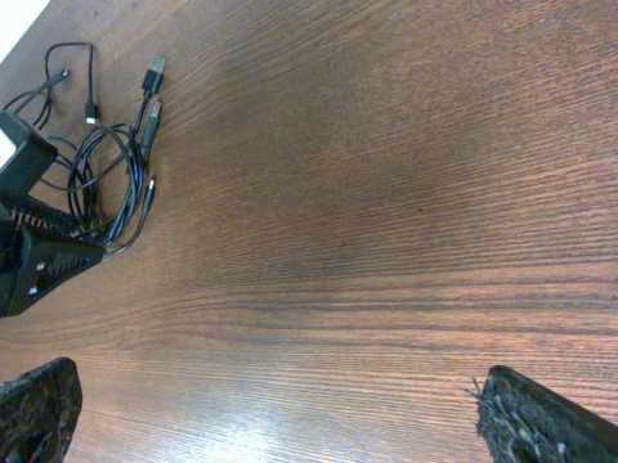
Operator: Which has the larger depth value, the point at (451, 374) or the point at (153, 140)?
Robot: the point at (153, 140)
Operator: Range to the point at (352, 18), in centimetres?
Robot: 23.7cm
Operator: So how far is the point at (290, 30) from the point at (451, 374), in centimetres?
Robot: 22.0cm
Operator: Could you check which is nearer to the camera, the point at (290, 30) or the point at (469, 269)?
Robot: the point at (469, 269)
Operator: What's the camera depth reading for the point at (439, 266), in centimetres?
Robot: 20.3cm
